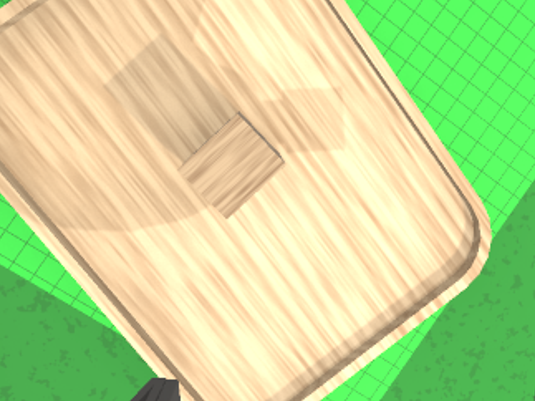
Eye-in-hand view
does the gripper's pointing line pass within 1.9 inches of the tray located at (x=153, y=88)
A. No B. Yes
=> A
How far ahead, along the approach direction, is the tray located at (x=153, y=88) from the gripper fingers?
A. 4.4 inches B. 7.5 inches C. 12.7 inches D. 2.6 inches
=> B
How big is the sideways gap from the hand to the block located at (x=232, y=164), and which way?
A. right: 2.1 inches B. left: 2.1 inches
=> B
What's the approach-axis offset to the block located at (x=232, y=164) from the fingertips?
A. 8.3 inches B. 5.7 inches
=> B
